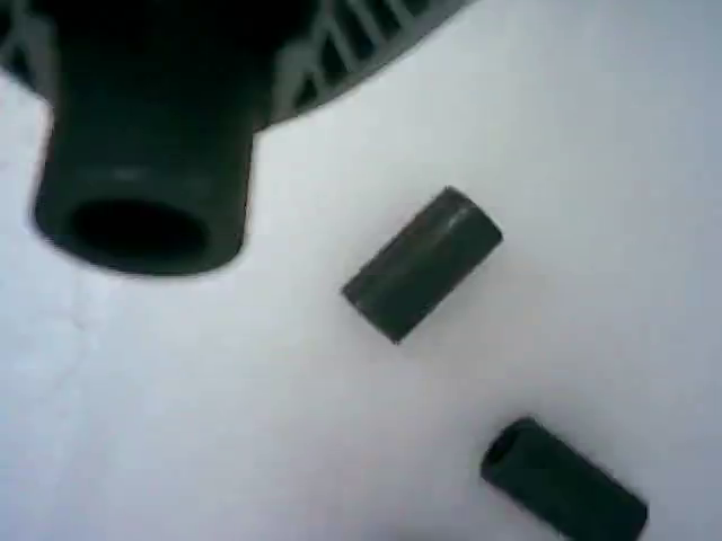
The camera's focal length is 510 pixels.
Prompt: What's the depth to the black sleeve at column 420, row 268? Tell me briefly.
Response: 252 mm or so.

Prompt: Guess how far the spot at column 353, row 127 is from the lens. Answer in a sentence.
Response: It's roughly 272 mm from the lens.

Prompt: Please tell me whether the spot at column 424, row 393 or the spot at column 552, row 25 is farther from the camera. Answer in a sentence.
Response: That would be the spot at column 424, row 393.

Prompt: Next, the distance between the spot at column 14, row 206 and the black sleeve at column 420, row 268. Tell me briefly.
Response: Estimated: 222 mm.

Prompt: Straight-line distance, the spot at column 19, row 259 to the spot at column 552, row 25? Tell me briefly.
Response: Just about 313 mm.

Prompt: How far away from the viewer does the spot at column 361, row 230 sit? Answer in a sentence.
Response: The spot at column 361, row 230 sits about 288 mm away.

